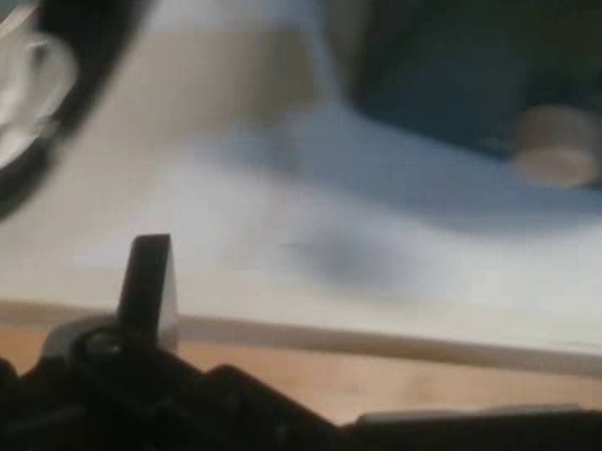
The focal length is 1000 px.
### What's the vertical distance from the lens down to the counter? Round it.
Roughly 34 cm.

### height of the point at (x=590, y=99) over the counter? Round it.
Roughly 7 cm.

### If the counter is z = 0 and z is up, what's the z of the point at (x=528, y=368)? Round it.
Roughly 0 cm.

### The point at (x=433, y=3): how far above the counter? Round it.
Roughly 9 cm.

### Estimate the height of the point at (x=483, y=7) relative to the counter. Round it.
Roughly 10 cm.

